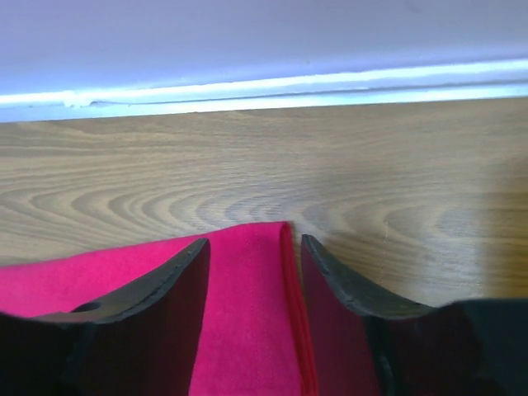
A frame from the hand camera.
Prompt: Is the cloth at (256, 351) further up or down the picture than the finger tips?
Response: down

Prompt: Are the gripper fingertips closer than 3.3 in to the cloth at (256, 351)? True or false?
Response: true

